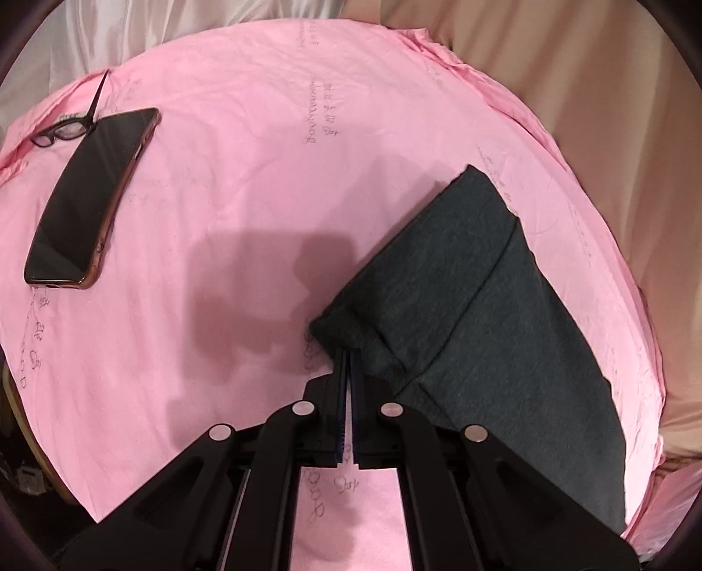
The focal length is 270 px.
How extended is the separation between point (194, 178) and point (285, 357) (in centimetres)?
12.8

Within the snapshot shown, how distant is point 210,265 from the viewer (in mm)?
133

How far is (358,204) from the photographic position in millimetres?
178

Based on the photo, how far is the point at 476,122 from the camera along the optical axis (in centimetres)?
30.1

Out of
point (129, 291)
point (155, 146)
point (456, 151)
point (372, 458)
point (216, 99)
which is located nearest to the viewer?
point (372, 458)

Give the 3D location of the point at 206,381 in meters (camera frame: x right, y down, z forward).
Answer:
(-0.069, 0.047, 0.114)

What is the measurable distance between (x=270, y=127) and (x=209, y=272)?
5.00 inches

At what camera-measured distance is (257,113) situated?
183 millimetres

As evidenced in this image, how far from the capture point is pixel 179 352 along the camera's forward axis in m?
0.11

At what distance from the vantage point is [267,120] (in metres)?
0.18

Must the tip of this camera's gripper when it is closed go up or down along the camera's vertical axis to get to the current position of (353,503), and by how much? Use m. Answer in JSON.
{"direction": "down", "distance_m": 0.084}

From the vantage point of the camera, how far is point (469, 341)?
0.456 feet

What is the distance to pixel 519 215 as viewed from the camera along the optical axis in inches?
9.87

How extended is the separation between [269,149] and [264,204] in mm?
51

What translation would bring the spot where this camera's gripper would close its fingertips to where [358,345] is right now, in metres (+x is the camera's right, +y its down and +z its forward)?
(0.005, -0.005, 0.000)

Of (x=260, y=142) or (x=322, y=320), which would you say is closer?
(x=322, y=320)

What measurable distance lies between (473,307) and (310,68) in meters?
0.30

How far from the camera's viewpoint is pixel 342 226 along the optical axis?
168 millimetres

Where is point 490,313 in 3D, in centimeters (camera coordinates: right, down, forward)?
(8.5, 1.7, 14.6)

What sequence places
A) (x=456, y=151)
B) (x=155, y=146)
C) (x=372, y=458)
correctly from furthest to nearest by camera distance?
(x=456, y=151) > (x=155, y=146) > (x=372, y=458)

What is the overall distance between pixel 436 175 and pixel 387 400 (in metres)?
0.20

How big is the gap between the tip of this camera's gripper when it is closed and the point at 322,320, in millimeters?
22

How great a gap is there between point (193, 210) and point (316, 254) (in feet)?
0.27

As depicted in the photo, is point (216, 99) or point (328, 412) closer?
point (328, 412)

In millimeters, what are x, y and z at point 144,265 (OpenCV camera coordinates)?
(-115, -11, 121)

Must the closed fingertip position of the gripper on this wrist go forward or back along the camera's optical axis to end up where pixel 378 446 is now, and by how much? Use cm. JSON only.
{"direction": "back", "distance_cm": 6.5}

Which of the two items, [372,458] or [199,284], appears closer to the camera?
[372,458]
